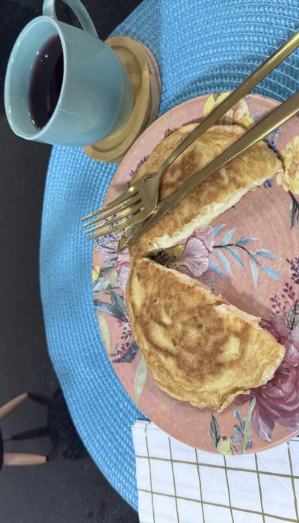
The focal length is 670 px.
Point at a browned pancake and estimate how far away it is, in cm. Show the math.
Location: (209, 190)
Edge pixels: (130, 248), (263, 142)
Span in the image = √((263 − 130)² + (248 − 142)²) = 170 px
Actual span ≈ 11.8 cm
Distance from the camera = focal length × actual span ÷ span in the image = 670 × 11.8 ÷ 170 = 46.5 cm
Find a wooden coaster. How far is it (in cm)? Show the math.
Location: (141, 102)
Edge pixels: (117, 161), (144, 45)
Span in the image = √((144 − 117)² + (161 − 45)²) = 119 px
Actual span ≈ 9.2 cm
Distance from the camera = focal length × actual span ÷ span in the image = 670 × 9.2 ÷ 119 = 51.8 cm
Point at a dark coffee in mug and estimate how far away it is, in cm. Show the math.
Location: (45, 81)
Edge pixels: (37, 128), (54, 36)
Span in the image = √((54 − 37)² + (128 − 36)²) = 94 px
Actual span ≈ 6.8 cm
Distance from the camera = focal length × actual span ÷ span in the image = 670 × 6.8 ÷ 94 = 48.5 cm
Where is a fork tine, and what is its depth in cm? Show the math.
Location: (119, 226)
Edge pixels: (87, 239), (141, 216)
Span in the image = √((141 − 87)² + (239 − 216)²) = 59 px
Actual span ≈ 4.4 cm
Distance from the camera = focal length × actual span ÷ span in the image = 670 × 4.4 ÷ 59 = 50.0 cm
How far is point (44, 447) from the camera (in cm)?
69.4
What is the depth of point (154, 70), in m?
0.52
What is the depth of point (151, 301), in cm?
49.6
